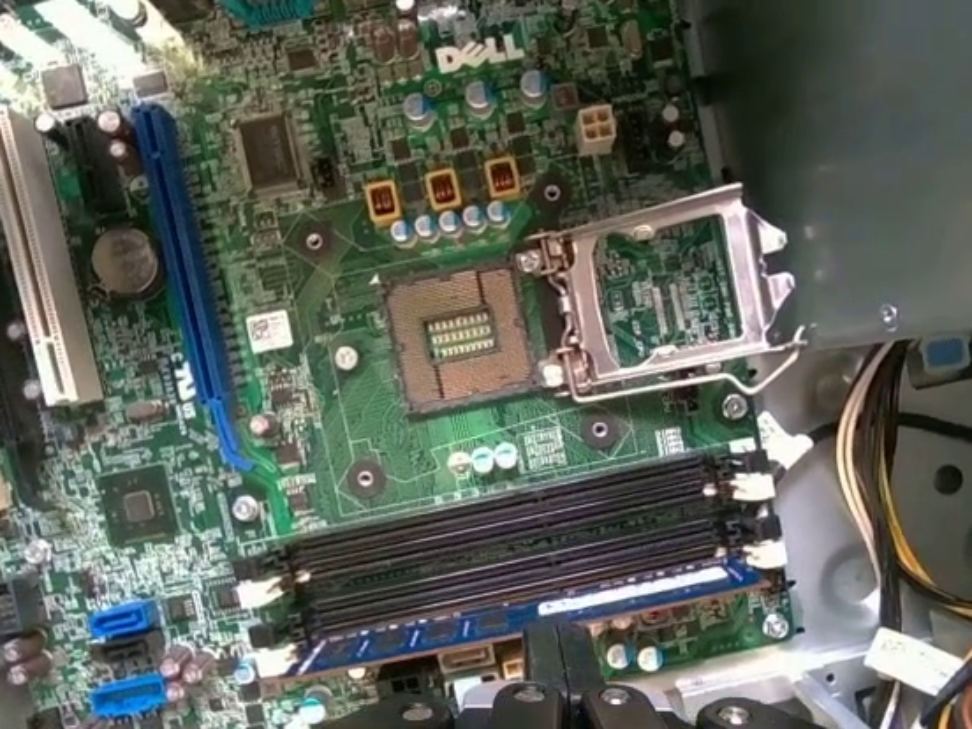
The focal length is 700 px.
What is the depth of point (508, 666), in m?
0.210
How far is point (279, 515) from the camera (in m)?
0.218
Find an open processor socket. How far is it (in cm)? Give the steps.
Position in the image: (463, 337)
Opposite edges: (446, 273), (473, 402)
Span in pixels = √((473 − 446)² + (402 − 273)²) = 132 px
Physical span ≈ 4.0 cm
Distance from the camera = focal length × physical span / span in pixels = 700 × 4.0 / 132 = 21.2 cm
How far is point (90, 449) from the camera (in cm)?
21.5
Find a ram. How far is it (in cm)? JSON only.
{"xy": [404, 631], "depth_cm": 20.6}
